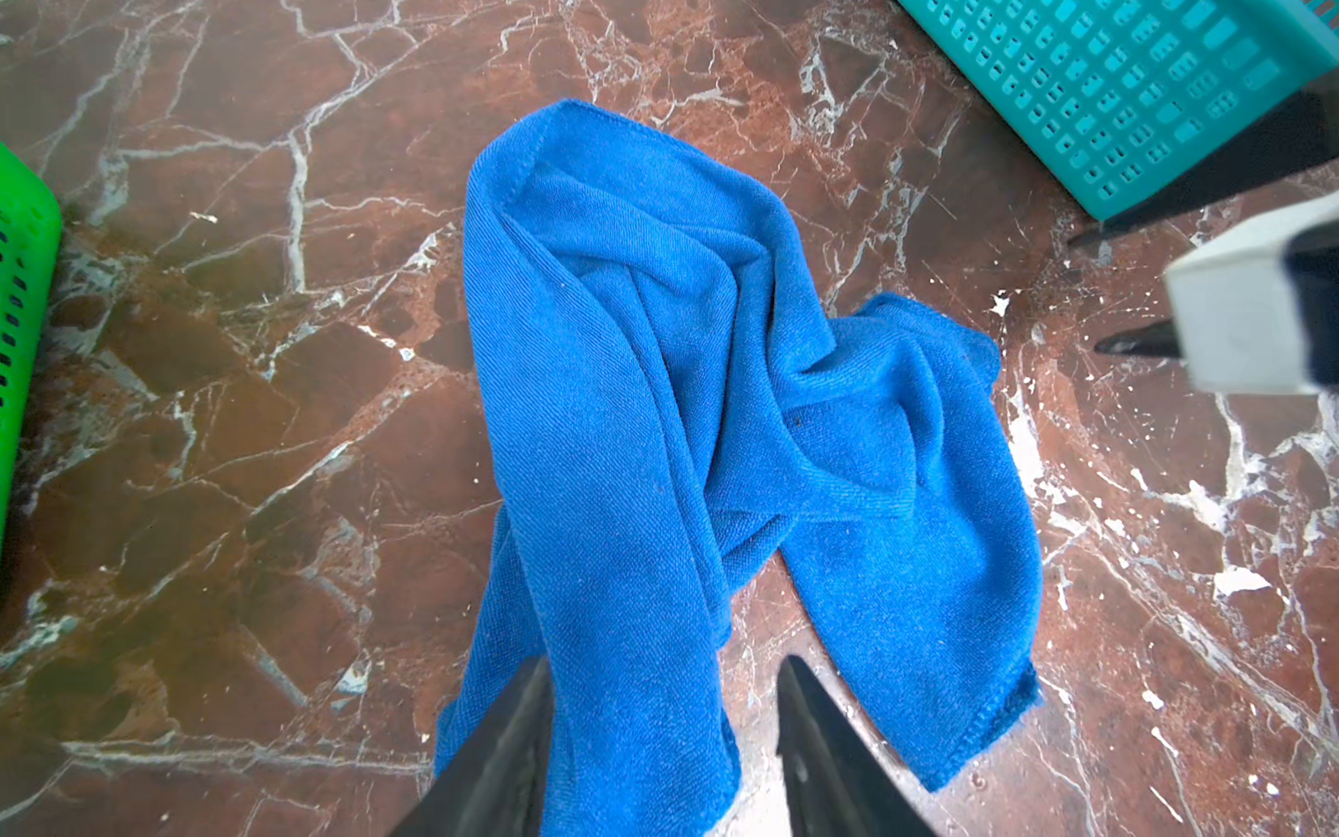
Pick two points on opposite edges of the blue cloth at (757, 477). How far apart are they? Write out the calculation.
Real span: about 21.3 cm
Opposite edges: (494, 464), (1023, 492)
Span in pixels = sqrt((1023 - 494)^2 + (492 - 464)^2) = 530 px
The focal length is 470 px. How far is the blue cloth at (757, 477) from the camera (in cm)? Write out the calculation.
Distance = focal length * real span / span in pixels = 470 * 21.3 / 530 = 18.9 cm
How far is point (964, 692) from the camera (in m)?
0.183
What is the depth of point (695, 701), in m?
0.147
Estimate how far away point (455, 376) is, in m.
0.208
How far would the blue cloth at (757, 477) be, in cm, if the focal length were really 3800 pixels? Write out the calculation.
Distance = focal length * real span / span in pixels = 3800 * 21.3 / 530 = 152.7 cm
